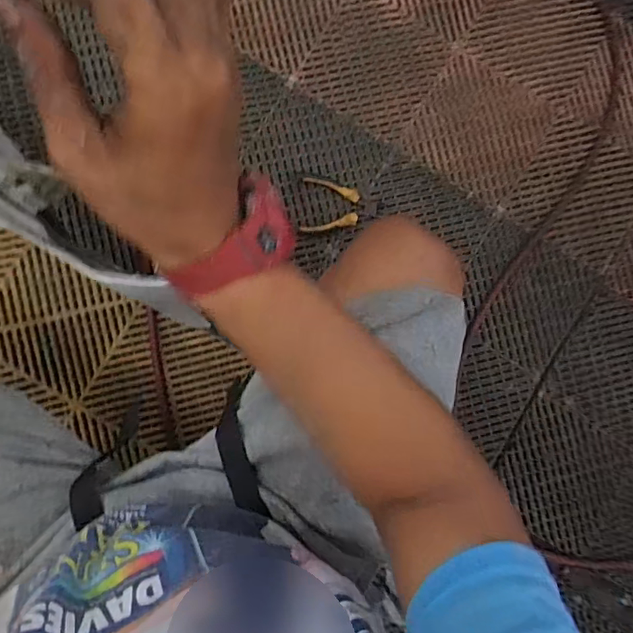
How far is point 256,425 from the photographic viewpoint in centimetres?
51.0

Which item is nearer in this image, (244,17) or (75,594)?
(75,594)

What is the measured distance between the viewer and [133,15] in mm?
182

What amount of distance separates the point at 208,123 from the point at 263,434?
0.34m

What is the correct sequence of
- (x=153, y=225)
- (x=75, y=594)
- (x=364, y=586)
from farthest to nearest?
(x=364, y=586)
(x=75, y=594)
(x=153, y=225)

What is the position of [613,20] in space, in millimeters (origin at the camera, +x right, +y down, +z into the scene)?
(501, -498, 826)

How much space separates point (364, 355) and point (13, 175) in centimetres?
26.6

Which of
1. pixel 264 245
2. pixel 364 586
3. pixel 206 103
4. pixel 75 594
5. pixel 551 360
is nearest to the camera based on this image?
pixel 206 103

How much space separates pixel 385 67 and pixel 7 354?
0.74 metres

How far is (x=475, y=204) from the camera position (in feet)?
2.71

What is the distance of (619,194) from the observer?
83.1 centimetres

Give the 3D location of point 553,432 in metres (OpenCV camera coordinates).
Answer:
(0.399, 0.195, 0.861)

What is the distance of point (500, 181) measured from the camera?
82.1 cm

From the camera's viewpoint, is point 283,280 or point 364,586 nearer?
point 283,280

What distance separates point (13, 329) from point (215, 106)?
0.74 metres

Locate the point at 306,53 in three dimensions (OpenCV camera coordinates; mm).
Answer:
(-15, -425, 822)

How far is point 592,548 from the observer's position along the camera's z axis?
2.919ft

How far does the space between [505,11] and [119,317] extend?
0.80 m

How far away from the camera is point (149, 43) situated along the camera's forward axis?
0.612 feet

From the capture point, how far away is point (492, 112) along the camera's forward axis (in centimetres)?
82.0

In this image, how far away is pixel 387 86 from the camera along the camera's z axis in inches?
32.39

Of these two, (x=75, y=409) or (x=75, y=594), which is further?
(x=75, y=409)

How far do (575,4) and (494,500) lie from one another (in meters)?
0.88
